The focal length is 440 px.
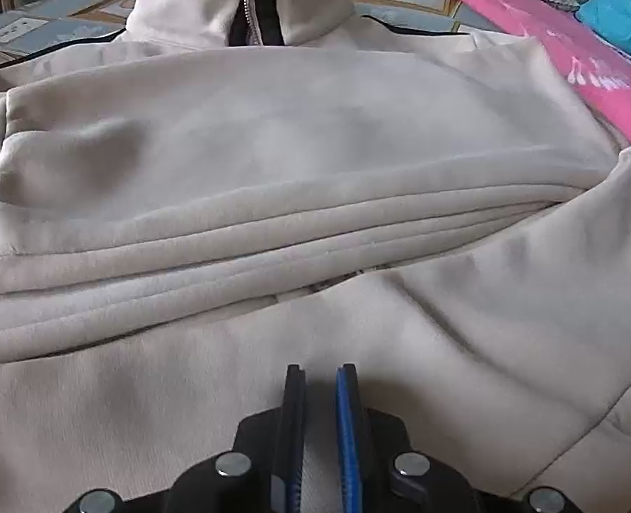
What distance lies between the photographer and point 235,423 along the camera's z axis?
0.371ft

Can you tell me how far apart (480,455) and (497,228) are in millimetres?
104

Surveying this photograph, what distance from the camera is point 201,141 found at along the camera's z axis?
197 mm

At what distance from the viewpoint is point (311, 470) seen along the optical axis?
10.6 cm

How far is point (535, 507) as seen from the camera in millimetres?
62

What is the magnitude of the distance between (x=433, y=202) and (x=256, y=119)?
10.0 centimetres

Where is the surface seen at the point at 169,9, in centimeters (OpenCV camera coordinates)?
(-10.2, -17.5, 25.9)

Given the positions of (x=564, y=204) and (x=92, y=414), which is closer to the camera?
(x=92, y=414)

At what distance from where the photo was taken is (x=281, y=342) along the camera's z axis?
131 mm

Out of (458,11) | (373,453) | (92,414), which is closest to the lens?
(373,453)

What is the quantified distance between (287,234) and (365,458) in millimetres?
90

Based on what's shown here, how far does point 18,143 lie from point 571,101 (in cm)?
35.9

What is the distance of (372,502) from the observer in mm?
70

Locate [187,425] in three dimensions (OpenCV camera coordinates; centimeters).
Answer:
(-3.6, 4.6, 11.0)

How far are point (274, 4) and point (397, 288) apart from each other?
9.05 inches

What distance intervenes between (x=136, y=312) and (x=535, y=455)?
133 mm

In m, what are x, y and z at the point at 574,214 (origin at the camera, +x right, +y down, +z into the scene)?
(0.123, -0.021, 0.182)

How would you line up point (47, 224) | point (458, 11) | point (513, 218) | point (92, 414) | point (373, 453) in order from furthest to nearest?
point (458, 11) > point (513, 218) > point (47, 224) > point (92, 414) > point (373, 453)

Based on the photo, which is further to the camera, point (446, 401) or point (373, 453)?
point (446, 401)

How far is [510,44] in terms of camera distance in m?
0.322

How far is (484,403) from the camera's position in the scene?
0.122 metres

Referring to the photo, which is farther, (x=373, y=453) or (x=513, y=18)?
(x=513, y=18)

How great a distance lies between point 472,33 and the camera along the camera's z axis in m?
0.339
